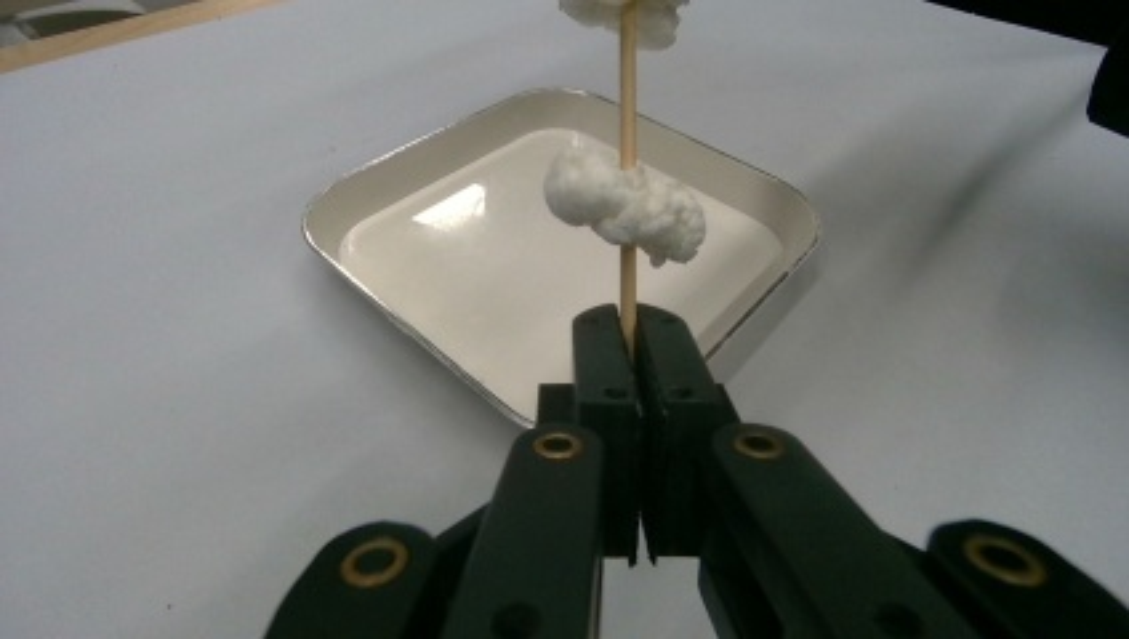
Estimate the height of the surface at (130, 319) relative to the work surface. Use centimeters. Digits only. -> 0.0
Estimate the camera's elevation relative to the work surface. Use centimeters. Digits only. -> 15.0
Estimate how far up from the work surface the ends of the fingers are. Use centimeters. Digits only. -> 6.1
